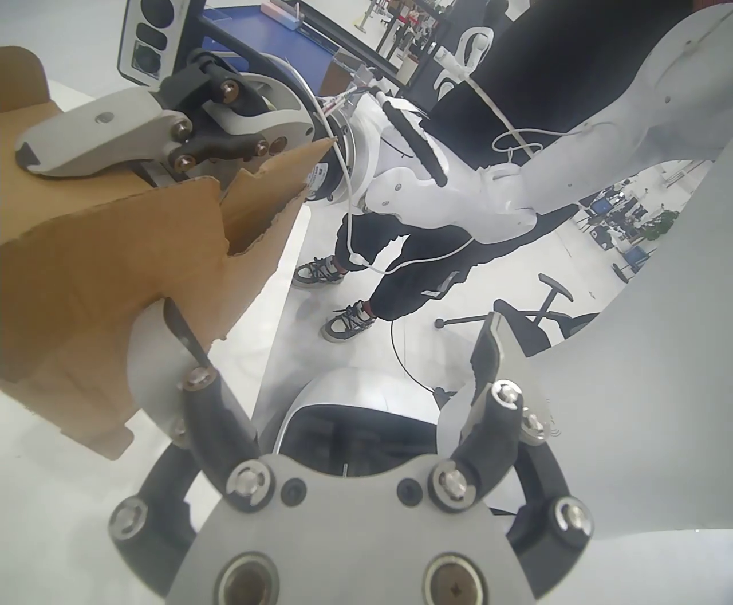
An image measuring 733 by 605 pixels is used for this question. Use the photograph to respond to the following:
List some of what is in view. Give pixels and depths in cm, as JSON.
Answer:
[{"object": "office chair", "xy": [525, 329], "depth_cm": 139.1}, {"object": "carton wall", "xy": [86, 275], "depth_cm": 7.3}]

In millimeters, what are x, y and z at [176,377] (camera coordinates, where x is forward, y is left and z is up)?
(75, 50, -21)

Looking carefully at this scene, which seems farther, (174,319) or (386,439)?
(386,439)

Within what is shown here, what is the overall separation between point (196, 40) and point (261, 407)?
101.2 cm

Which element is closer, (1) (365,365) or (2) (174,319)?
(2) (174,319)

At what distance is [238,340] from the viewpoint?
0.378 metres

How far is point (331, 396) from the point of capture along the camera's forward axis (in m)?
0.775

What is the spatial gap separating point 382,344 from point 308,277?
19.79 inches

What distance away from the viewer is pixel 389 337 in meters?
1.445

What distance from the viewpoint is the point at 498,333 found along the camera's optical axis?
0.111 m

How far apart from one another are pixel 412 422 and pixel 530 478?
2.670 feet

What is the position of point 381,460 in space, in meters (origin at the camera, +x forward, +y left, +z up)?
(0.773, -0.072, -0.453)

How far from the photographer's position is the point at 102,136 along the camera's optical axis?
3.18 inches

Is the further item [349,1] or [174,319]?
[349,1]

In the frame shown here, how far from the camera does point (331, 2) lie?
4.043m

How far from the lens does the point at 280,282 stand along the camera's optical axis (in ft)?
1.529

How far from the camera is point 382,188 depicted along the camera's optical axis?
249 millimetres

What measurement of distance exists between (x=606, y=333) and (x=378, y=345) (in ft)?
3.750
